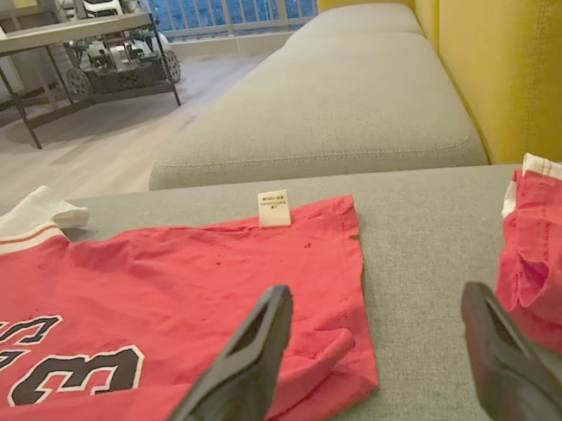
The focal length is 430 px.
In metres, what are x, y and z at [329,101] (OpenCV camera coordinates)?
(0.089, -0.198, 0.770)

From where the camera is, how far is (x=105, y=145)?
186.0cm

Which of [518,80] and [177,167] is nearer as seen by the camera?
[518,80]

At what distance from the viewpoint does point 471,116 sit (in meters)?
0.697

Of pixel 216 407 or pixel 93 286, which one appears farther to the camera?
pixel 93 286

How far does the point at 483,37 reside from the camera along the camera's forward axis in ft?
2.006

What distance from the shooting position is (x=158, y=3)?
3339 millimetres

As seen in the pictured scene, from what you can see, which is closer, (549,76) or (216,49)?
(549,76)

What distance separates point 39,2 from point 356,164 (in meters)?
2.807

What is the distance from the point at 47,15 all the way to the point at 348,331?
2.868 metres

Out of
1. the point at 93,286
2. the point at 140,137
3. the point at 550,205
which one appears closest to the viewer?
the point at 550,205

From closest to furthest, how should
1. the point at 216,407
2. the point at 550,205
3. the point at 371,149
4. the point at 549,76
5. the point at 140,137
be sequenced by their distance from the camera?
1. the point at 216,407
2. the point at 550,205
3. the point at 549,76
4. the point at 371,149
5. the point at 140,137

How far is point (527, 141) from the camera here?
0.502 metres

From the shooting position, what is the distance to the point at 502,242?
28.6 centimetres

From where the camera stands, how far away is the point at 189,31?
11.096ft

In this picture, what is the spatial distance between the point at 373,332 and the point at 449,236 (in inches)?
4.20

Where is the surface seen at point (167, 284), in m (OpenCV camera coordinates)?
(-0.080, 0.054, 0.328)

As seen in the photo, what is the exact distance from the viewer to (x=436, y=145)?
600 mm

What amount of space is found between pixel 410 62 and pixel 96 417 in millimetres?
909

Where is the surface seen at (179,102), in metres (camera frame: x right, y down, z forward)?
(-0.479, -0.529, 2.218)

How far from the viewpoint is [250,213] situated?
40.2cm

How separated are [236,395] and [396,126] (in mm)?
623

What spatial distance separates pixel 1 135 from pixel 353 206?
2.349 m
